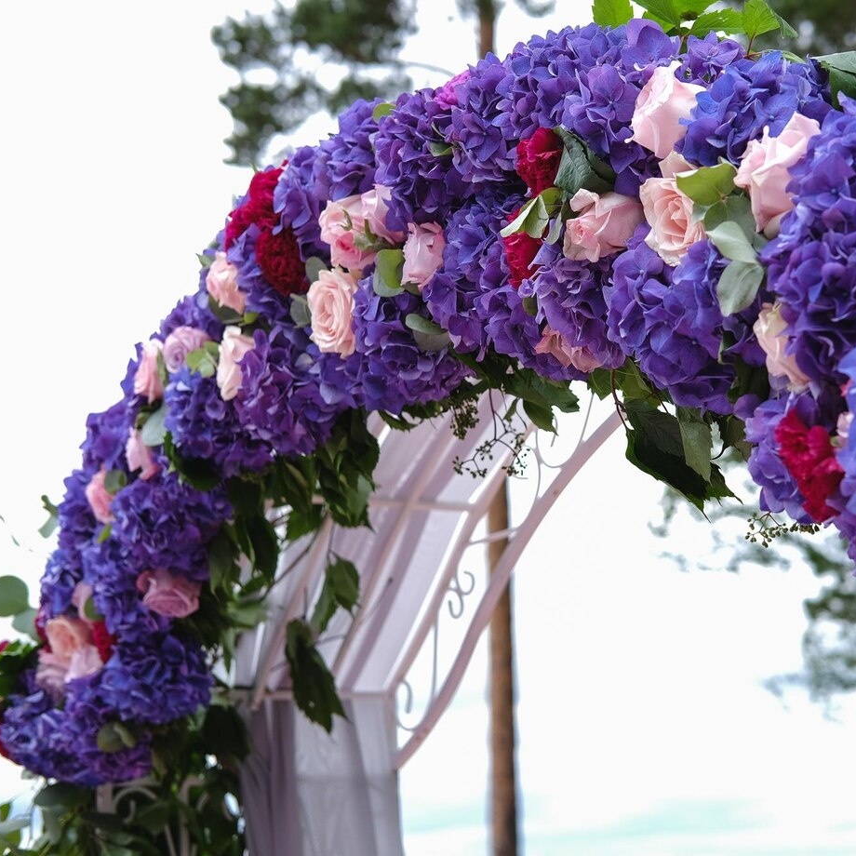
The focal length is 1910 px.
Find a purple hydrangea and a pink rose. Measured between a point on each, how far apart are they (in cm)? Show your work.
Purple hydrangea: at (752, 107), depth ≈ 120.9 cm
Pink rose: at (773, 171), depth ≈ 116.1 cm
Difference across the image ≈ 4.8 cm
Depth difference = 120.9 − 116.1 = 4.8 cm
Distance = √(difference across the image² + depth difference²) = √(4.8² + 4.8²) = 6.8 cm
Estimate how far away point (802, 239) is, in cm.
112.8
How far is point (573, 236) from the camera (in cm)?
130.5
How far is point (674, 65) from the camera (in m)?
1.283
